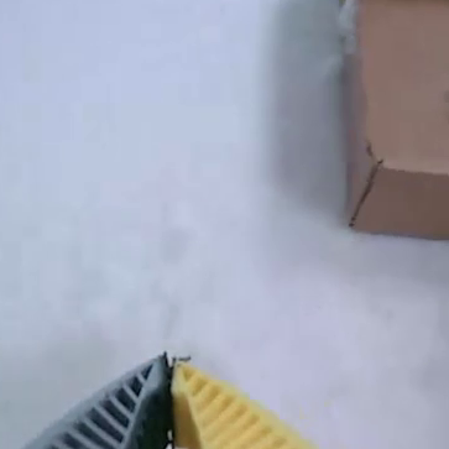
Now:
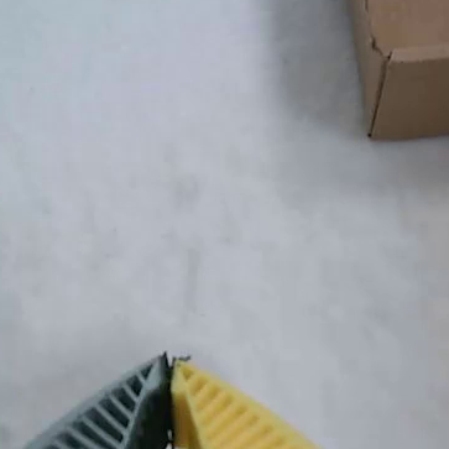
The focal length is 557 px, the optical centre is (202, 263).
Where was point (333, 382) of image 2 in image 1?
out of view
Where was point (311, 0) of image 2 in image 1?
[313, 96]
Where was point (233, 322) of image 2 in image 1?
hidden
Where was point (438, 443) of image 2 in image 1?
out of view
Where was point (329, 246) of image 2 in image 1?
[303, 322]
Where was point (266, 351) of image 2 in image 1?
hidden
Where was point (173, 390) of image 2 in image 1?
on the gripper
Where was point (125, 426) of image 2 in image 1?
on the gripper
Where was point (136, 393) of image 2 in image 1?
on the gripper
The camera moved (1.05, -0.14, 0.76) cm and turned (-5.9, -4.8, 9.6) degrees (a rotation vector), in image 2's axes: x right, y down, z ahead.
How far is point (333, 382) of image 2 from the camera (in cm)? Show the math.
Match in image 1: out of view, so can't triangulate
Depth ≈ 16.1 cm
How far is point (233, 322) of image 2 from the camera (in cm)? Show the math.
Match in image 1: hidden, so can't triangulate
Depth ≈ 17.2 cm
